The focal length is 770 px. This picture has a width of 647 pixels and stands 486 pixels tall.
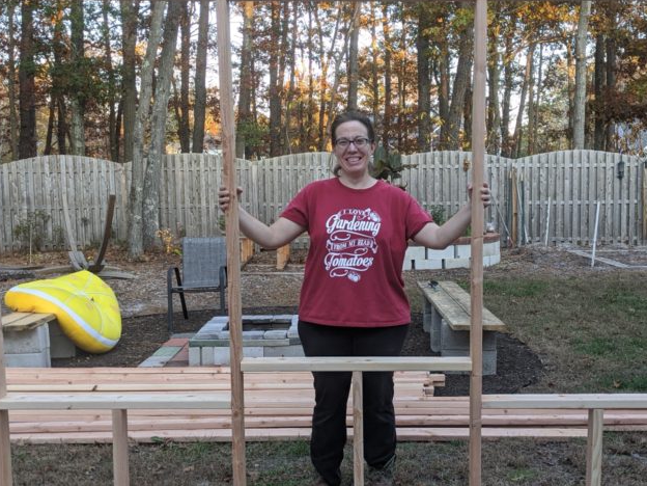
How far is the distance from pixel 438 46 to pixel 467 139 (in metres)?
3.37

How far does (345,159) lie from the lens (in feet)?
11.2

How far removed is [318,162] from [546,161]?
4.65m

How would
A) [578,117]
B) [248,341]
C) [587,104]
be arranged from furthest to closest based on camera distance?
[587,104], [578,117], [248,341]

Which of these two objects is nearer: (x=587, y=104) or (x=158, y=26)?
(x=158, y=26)

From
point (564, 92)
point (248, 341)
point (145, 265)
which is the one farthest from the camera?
point (564, 92)

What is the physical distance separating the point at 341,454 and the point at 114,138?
1031 inches

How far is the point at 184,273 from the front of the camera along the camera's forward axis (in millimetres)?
7942

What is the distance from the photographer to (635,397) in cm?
329

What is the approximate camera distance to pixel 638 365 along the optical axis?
5.90 m

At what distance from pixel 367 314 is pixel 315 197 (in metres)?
0.57

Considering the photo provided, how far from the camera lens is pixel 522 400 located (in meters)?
3.33

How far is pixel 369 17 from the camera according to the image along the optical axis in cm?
2565

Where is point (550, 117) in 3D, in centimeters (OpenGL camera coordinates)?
(1184, 653, -3961)

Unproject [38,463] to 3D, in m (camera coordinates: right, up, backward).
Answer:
(-1.54, -1.20, -4.26)

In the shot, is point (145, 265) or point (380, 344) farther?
point (145, 265)

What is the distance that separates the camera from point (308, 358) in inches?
134

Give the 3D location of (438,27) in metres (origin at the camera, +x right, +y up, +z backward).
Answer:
(2.88, 5.37, -19.25)

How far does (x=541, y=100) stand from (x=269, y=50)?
57.4ft

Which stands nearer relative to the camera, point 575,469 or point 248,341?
point 575,469

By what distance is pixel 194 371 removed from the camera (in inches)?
212

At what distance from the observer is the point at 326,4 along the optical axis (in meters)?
27.1

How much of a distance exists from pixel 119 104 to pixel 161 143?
15.9 metres
